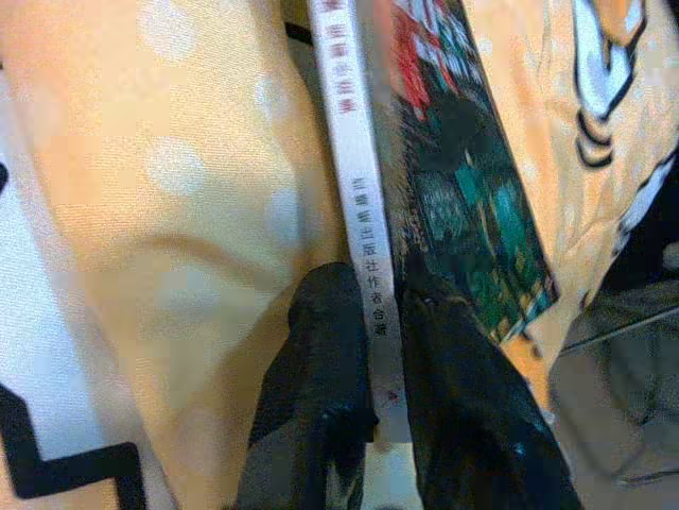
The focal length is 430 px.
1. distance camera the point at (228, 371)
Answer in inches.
3.5 inches.
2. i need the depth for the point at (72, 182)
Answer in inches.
3.1 inches.
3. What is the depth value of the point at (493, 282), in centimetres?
15.5 centimetres.
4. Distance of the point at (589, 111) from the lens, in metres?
0.265 metres.
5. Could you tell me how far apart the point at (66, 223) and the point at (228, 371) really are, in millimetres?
42 millimetres.
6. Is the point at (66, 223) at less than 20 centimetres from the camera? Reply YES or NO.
YES.
